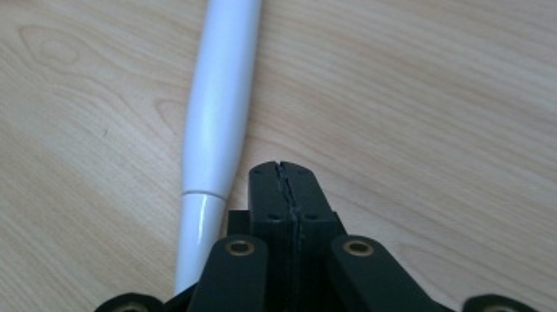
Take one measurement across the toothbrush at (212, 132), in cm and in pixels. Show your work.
Actual size: about 2.4 cm
Endpoints: (186, 129), (243, 137)
Size in pixels = sqrt((243 - 186)^2 + (137 - 129)^2) = 58 px
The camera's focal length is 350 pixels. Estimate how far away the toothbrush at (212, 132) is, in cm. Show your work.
Depth = focal length * actual size / size in pixels = 350 * 2.4 / 58 = 14.5 cm
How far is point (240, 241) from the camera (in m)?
0.073
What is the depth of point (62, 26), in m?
0.187
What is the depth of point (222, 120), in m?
0.141
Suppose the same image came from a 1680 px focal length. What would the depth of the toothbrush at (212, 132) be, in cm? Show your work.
Depth = focal length * actual size / size in pixels = 1680 * 2.4 / 58 = 69.5 cm
